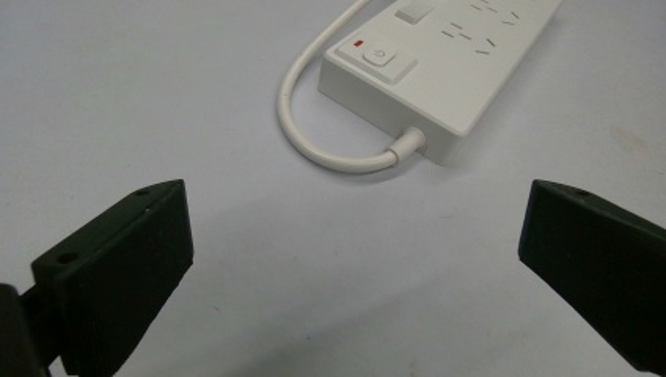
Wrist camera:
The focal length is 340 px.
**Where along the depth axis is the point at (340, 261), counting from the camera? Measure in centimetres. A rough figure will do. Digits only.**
15

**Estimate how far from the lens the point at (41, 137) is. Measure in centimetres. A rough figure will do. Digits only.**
16

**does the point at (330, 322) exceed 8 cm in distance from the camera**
yep

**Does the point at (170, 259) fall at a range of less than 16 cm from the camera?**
yep

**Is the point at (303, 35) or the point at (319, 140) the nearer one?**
point at (319, 140)

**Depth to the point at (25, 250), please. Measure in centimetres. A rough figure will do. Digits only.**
13

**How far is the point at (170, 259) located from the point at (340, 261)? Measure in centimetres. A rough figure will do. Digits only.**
8

